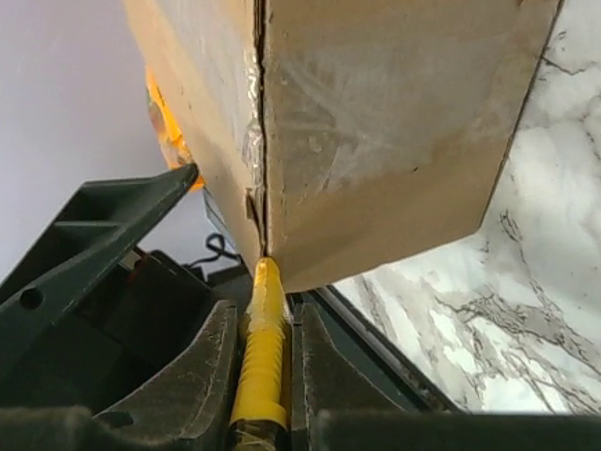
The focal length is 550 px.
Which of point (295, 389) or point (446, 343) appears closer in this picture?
point (295, 389)

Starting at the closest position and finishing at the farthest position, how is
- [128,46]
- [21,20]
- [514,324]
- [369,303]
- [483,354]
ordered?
[514,324]
[483,354]
[369,303]
[21,20]
[128,46]

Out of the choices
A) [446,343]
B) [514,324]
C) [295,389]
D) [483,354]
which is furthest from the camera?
[446,343]

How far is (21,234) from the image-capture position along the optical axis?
0.773 meters

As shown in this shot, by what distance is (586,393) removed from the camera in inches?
8.21

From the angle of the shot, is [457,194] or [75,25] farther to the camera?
[75,25]

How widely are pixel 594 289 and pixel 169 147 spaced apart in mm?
494

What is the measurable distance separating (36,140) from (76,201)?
22.19 inches

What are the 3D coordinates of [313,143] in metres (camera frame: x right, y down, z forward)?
(0.004, -0.025, 0.164)

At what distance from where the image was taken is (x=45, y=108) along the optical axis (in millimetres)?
731

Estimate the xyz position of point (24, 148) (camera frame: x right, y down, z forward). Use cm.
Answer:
(-37.7, -10.5, 73.7)

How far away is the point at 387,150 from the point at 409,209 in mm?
35

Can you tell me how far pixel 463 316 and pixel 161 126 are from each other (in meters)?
0.430

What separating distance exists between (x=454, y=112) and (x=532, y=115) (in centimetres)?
3.5

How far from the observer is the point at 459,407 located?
0.988 ft

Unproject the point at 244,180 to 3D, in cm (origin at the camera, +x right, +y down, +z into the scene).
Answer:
(-1.9, -1.5, 18.3)

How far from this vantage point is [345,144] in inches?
6.72

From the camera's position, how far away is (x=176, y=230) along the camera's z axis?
873 mm

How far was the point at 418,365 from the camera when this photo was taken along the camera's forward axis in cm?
33.3

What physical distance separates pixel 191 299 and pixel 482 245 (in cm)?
14.6

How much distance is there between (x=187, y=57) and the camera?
22.2 centimetres

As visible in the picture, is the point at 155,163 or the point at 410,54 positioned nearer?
the point at 410,54

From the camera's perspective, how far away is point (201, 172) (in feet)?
0.848
